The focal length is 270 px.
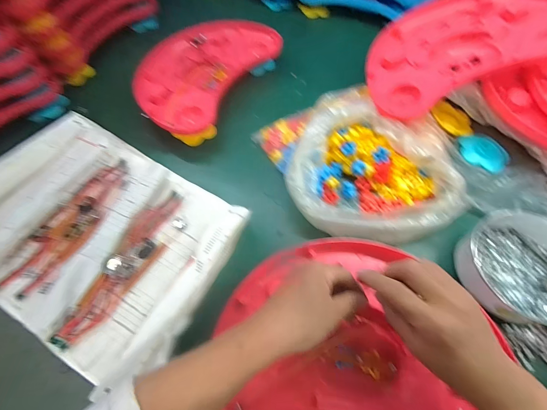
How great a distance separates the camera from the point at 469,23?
476 mm

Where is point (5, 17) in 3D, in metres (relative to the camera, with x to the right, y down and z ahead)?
(-0.438, -0.307, 0.442)

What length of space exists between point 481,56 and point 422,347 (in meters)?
0.48

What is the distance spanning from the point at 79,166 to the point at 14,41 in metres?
0.25

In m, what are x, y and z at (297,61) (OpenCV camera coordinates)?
(0.054, -0.332, 0.626)

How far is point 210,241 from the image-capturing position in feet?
1.28

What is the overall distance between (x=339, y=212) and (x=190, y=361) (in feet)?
0.91

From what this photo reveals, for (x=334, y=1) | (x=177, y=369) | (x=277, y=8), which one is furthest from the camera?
(x=277, y=8)

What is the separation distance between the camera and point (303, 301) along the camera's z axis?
0.814ft

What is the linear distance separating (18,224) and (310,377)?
469 mm

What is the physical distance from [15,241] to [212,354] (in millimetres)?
393

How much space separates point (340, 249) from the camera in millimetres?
374

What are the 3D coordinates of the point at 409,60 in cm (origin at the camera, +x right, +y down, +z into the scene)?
(24.4, -26.0, 48.6)

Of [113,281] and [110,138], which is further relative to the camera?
[110,138]

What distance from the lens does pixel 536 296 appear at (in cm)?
36.1

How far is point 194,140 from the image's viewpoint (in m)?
0.52

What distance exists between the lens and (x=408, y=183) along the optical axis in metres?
0.44

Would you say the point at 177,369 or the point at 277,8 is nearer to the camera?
the point at 177,369

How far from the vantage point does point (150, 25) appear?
2.285ft

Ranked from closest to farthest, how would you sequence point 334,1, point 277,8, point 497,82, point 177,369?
point 177,369, point 497,82, point 334,1, point 277,8

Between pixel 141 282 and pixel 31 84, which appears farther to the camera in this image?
pixel 31 84

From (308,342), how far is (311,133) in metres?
0.31

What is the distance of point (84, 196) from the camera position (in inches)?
18.02
